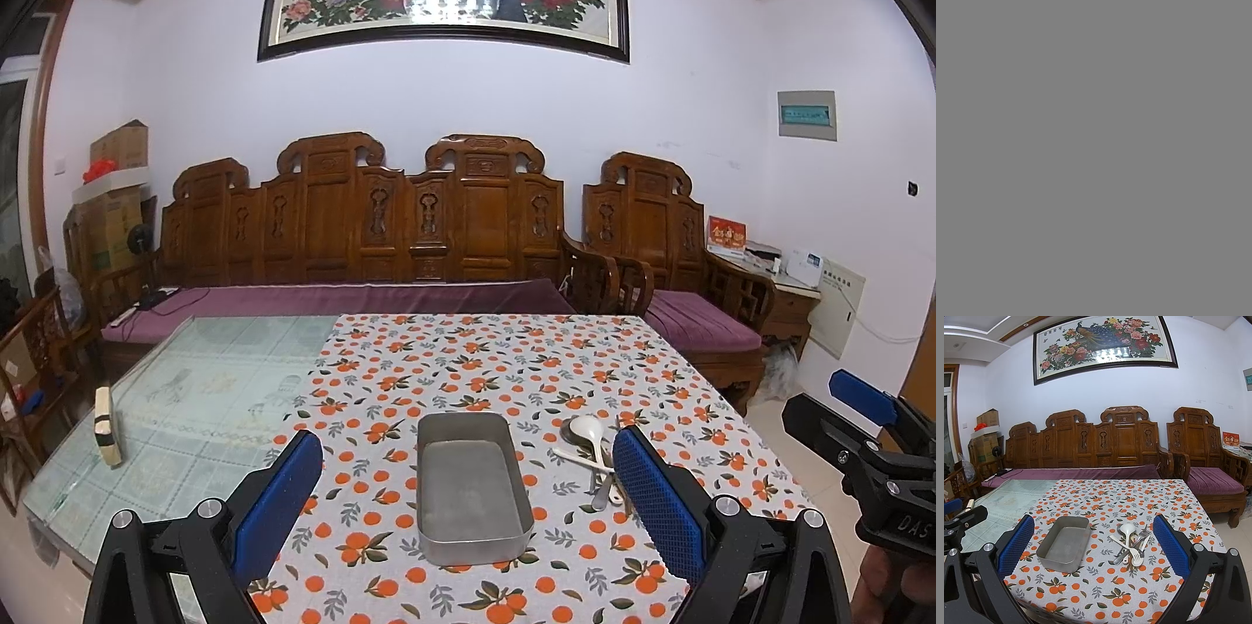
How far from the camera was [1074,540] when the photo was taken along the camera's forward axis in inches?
18.00

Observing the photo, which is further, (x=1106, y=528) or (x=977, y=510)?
(x=1106, y=528)

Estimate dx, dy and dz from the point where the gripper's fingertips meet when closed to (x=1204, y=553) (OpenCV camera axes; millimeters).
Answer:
(66, 6, -70)

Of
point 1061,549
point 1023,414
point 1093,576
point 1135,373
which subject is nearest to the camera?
point 1093,576

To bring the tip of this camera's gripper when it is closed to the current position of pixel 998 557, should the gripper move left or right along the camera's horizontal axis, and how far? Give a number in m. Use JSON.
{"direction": "left", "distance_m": 0.057}

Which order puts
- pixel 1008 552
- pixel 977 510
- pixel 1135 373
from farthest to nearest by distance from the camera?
pixel 1135 373, pixel 977 510, pixel 1008 552

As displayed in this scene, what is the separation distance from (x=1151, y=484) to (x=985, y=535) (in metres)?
0.92

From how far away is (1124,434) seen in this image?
151.1 centimetres

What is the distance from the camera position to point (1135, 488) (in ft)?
2.62

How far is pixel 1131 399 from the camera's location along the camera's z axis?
143.9 cm

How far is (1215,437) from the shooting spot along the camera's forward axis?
122.9 centimetres

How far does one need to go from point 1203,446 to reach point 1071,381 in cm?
168.4

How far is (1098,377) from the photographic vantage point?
143.6cm

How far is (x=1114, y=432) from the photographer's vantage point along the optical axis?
5.041 feet

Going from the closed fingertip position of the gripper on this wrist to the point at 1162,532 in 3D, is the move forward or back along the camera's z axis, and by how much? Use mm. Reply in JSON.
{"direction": "back", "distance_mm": 30}

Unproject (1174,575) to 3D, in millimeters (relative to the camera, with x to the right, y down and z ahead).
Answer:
(209, 279, 274)

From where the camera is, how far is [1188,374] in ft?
3.80

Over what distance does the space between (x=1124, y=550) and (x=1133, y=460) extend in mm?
1191

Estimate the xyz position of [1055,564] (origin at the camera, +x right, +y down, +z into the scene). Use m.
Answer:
(-0.111, 0.249, 0.316)

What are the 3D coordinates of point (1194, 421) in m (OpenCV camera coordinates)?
(1.068, -0.548, 1.283)

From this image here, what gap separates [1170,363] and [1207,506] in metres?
1.51

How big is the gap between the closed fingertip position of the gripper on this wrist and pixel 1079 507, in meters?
0.55

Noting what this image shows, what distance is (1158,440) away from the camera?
142.9cm

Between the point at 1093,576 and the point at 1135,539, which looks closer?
the point at 1093,576

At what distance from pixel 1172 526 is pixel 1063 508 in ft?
1.60

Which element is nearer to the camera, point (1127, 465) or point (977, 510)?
point (977, 510)

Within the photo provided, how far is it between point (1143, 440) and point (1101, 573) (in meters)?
1.37
